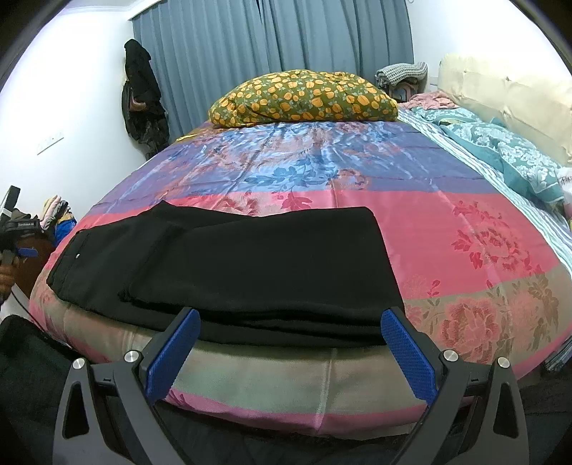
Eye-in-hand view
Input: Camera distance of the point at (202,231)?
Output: about 0.286 m
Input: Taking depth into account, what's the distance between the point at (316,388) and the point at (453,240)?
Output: about 0.255 m
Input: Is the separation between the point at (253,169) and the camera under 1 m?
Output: yes
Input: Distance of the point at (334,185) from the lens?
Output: about 0.395 m
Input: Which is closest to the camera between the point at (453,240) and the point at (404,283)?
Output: the point at (404,283)
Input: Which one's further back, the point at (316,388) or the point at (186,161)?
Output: the point at (186,161)
